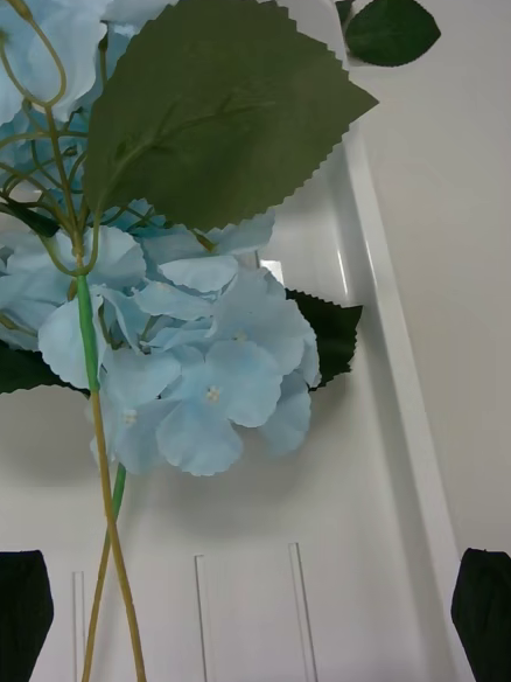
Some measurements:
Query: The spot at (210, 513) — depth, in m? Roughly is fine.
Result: around 0.23 meters
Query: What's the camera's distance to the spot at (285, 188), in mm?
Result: around 167 millimeters
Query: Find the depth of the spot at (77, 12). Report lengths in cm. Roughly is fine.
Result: around 14 centimeters
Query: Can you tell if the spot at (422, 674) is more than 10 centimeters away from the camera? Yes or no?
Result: yes
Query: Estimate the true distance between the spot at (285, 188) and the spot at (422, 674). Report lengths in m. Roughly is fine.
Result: around 0.23 meters
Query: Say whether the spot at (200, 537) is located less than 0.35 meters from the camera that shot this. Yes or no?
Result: yes
